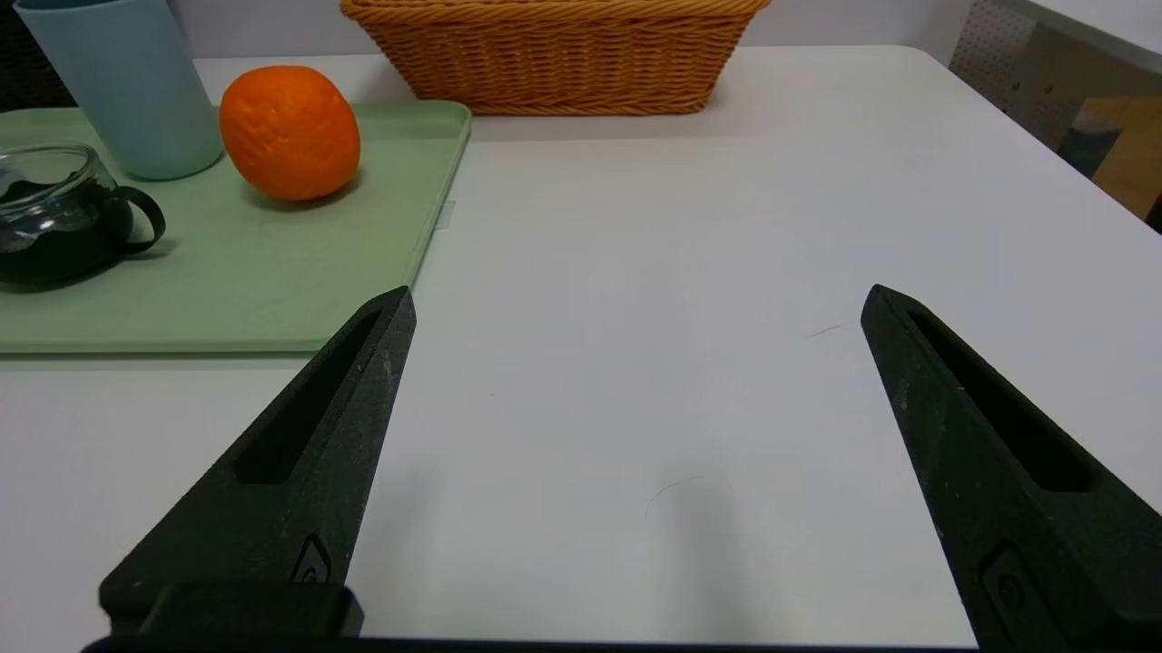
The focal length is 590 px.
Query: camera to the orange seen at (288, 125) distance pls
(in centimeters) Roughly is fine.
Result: 32
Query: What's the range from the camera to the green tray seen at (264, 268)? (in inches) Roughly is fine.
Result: 12
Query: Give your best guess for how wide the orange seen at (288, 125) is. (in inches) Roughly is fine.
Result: 3
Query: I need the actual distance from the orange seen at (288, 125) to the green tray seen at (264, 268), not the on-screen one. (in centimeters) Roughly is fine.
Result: 8
